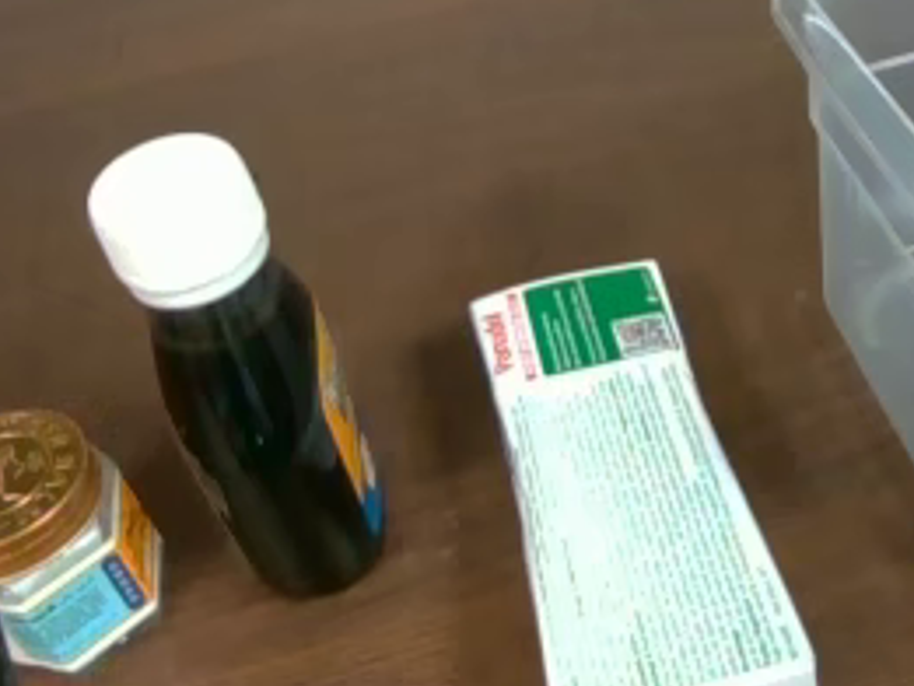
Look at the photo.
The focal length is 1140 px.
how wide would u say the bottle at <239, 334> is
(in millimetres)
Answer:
35 millimetres
